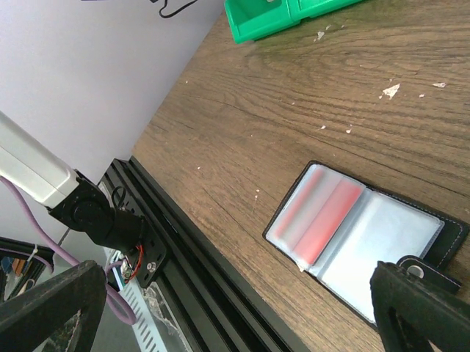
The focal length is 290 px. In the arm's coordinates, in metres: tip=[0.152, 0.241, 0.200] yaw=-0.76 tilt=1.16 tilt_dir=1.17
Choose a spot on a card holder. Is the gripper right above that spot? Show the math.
Card holder: at (336, 224)
Where the gripper would land: (394, 329)
Offset right in the picture ≈ -0.022 m
Offset up in the picture ≈ 0.087 m
Picture right, in the arm's axes = (cos(yaw), sin(yaw)) = (cos(-0.76), sin(-0.76)) = (0.725, -0.689)
Picture up, in the arm's axes = (-sin(yaw), cos(yaw)) = (0.689, 0.725)
Move = offset right × picture right + offset up × picture up = -0.022 × (0.725, -0.689) + 0.087 × (0.689, 0.725) = (0.044, 0.078) m
New position = tip + move = (0.152, 0.241) + (0.044, 0.078) = (0.196, 0.319) m
Distance to move = √(0.044² + 0.078²) = 0.090 m
Lined up (within 0.02 m)? 0.090 ≥ 0.02, so no
